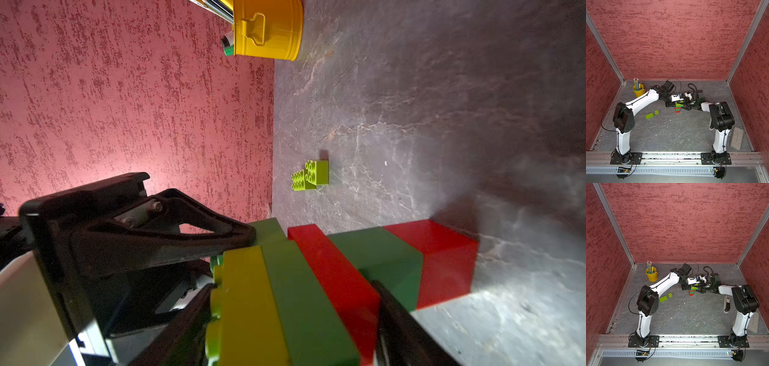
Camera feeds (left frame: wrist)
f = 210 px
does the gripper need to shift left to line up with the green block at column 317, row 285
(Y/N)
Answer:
N
